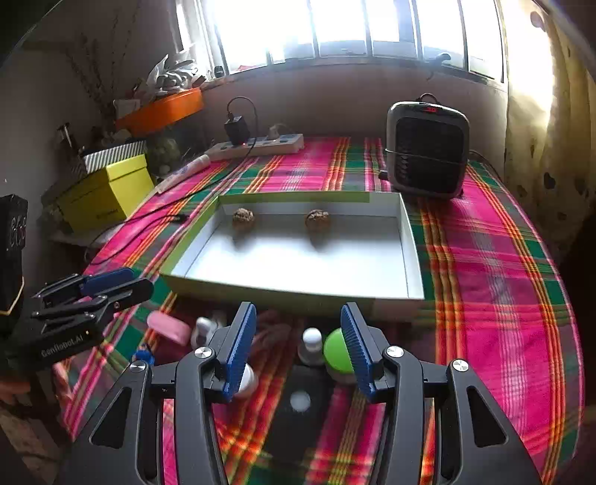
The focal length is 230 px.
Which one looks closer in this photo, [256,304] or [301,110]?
[256,304]

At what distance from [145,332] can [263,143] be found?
450mm

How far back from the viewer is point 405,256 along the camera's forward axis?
0.683ft

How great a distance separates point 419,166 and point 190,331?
32.7 cm

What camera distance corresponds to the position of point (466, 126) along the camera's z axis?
0.196m

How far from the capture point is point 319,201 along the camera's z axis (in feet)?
0.896

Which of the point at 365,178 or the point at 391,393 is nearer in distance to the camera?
the point at 391,393

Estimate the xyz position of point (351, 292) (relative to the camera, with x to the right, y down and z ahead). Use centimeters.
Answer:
(5.0, 3.8, 19.9)

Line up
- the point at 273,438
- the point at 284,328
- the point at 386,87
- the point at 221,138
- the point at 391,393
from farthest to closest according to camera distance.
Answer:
the point at 221,138 > the point at 386,87 > the point at 284,328 > the point at 273,438 > the point at 391,393

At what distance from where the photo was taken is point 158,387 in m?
0.061

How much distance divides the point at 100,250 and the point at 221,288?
37.9 centimetres

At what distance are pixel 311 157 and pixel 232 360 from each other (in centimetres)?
43.6

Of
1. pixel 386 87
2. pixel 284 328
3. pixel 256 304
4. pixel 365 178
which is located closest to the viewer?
pixel 284 328

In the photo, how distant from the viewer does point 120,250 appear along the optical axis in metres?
0.311

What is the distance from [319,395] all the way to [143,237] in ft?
1.173

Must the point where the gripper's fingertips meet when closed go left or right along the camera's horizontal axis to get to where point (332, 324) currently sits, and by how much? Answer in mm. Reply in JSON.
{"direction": "right", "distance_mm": 28}

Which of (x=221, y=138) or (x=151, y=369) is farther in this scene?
(x=221, y=138)

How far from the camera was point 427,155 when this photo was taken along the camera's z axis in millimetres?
243

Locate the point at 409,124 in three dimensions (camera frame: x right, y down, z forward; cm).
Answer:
(14.4, -15.9, 23.2)

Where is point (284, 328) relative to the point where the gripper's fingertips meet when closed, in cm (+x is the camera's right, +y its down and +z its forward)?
(-1.0, 2.4, 4.2)

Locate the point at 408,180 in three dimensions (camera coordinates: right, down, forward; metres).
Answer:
(0.156, -0.098, 0.279)

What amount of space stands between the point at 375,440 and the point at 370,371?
9.7 cm

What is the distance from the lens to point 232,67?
520 mm

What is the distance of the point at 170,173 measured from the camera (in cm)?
54.8

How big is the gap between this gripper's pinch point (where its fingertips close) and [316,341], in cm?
3.1

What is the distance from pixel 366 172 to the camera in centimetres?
36.4

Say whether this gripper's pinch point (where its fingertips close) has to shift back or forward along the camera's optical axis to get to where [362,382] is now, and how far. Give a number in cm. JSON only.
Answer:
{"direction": "back", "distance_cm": 5.4}
